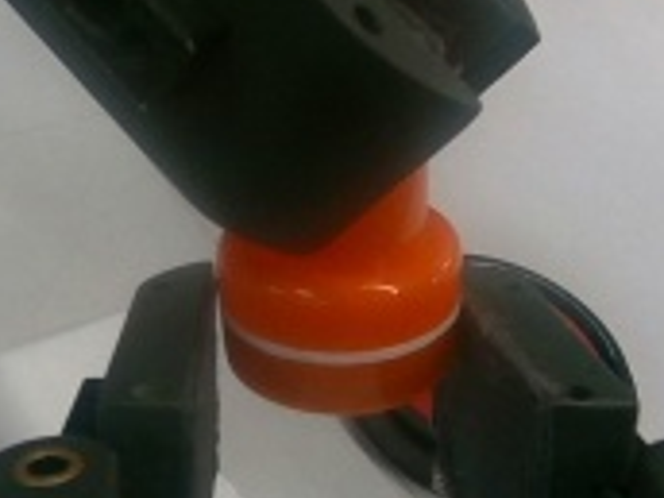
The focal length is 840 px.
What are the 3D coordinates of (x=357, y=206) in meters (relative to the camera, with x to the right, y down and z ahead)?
(0.003, -0.005, 0.096)

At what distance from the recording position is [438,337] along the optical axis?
94 millimetres

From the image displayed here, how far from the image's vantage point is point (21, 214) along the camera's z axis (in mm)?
219

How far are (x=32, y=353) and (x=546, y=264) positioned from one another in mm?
145

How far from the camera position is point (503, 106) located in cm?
30.6

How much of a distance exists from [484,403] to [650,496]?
21mm

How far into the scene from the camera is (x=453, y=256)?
0.312ft

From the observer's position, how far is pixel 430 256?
0.092 meters

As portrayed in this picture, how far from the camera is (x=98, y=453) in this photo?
0.068m

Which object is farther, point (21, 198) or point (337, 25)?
point (21, 198)

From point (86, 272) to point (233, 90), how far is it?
128mm

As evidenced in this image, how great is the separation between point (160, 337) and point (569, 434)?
0.040 meters

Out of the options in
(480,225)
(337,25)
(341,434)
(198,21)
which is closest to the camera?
(337,25)

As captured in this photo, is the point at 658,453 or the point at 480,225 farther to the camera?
the point at 480,225

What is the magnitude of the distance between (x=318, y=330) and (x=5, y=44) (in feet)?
0.744

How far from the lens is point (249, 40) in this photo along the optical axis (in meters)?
0.078

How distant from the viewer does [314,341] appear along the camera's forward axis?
0.090 meters

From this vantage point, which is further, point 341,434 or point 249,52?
point 341,434

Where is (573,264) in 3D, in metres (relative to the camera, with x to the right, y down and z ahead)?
(0.069, 0.005, 0.250)

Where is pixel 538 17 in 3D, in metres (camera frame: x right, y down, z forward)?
(0.085, -0.096, 0.364)

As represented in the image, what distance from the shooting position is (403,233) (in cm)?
9.2

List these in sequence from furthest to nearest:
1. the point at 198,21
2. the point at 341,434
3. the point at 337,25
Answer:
the point at 341,434 > the point at 198,21 > the point at 337,25

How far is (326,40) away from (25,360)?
13.9 cm
